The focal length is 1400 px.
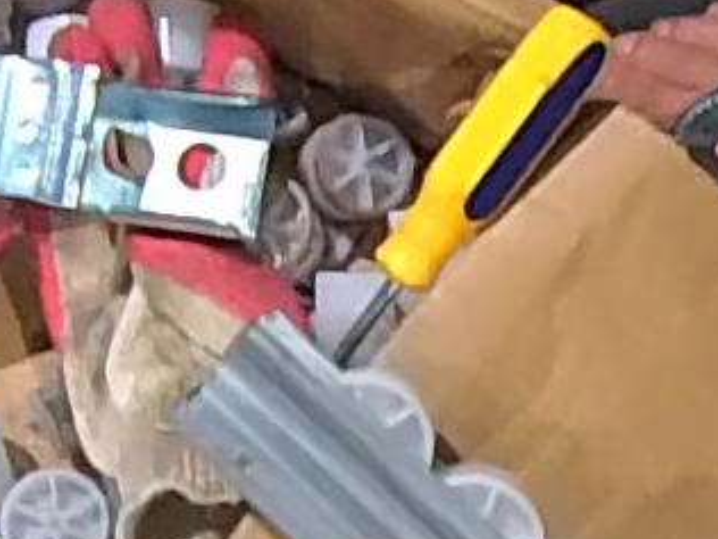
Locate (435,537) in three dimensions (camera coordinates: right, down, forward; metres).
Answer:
(0.018, 0.064, 0.337)

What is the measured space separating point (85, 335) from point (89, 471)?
4.5cm

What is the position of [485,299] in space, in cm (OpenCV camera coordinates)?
(3.4, 0.8, 39.0)

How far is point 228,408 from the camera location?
1.115 feet

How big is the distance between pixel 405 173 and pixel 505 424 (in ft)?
0.38

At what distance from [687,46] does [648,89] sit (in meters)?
0.02

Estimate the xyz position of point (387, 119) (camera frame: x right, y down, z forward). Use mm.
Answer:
(9, -51, 483)

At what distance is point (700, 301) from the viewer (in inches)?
15.75

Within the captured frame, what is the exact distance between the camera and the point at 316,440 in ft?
1.11

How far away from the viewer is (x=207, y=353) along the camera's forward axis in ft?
1.45

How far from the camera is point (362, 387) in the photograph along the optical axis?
345mm

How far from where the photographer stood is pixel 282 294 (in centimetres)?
45.8

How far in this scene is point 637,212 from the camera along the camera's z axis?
393 mm

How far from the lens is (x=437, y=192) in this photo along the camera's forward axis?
38.9 cm

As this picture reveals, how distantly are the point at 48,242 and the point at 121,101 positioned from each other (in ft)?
0.17

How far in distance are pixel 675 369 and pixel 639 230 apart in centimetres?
4.2

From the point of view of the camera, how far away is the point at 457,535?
33.8 cm
